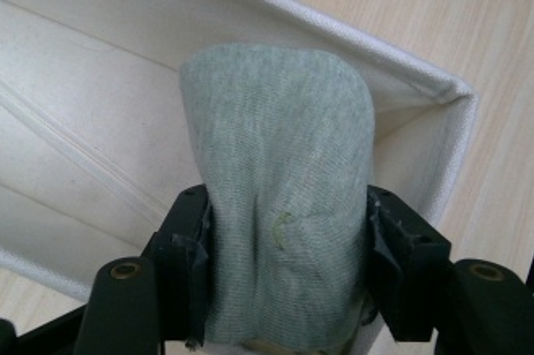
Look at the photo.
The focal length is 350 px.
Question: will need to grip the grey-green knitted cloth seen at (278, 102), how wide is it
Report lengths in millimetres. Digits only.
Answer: 38

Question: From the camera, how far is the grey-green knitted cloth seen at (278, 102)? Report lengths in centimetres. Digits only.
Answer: 8.8

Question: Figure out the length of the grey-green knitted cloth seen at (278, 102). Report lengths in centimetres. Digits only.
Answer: 7.3

